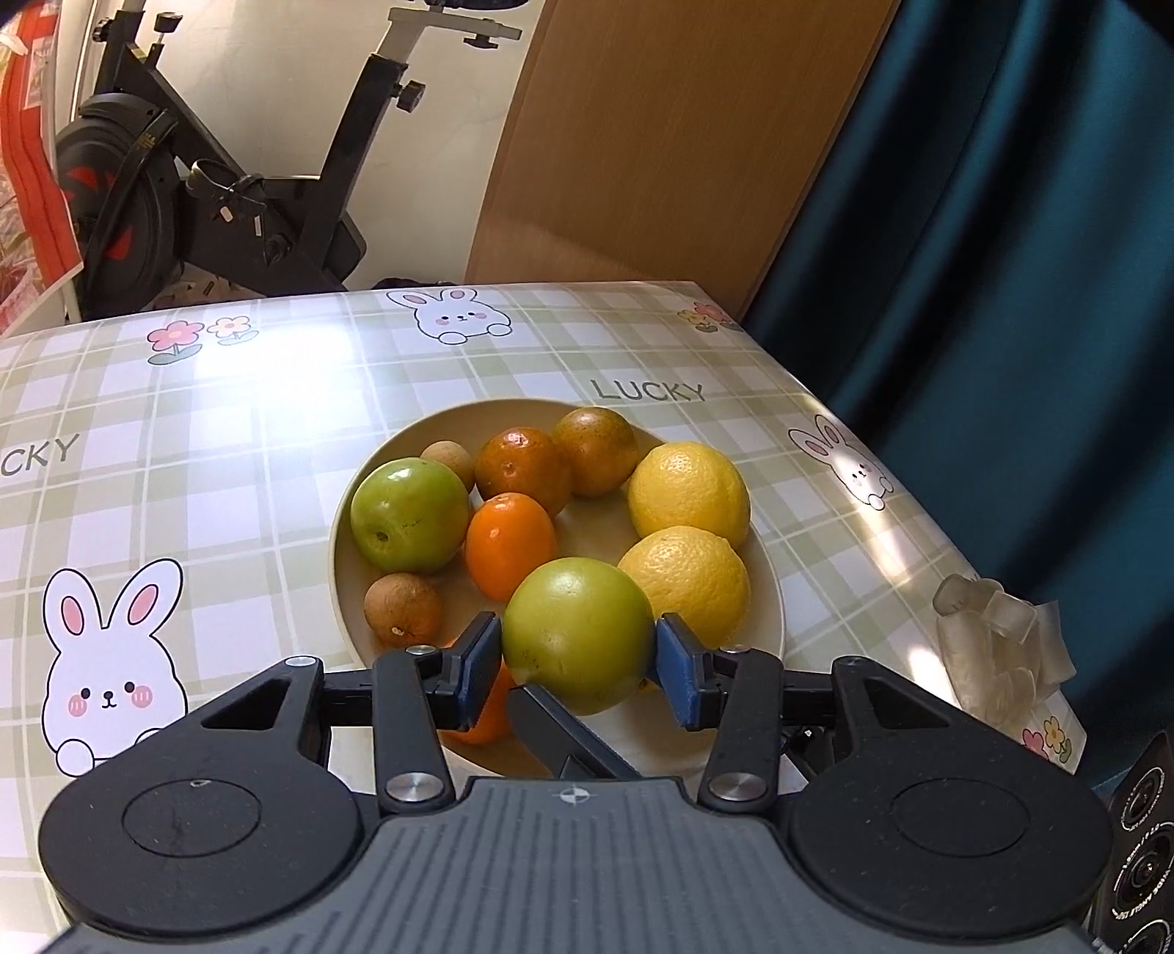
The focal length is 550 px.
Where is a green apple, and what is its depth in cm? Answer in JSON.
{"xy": [409, 508], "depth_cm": 19.5}
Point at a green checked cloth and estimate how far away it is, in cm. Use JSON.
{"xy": [205, 439], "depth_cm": 23.5}
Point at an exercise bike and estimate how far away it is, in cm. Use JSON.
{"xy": [156, 197], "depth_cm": 67.8}
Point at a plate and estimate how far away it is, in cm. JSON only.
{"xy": [642, 730], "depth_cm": 18.8}
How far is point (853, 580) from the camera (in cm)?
30.6
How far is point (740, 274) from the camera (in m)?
0.57
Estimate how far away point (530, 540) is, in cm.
20.6
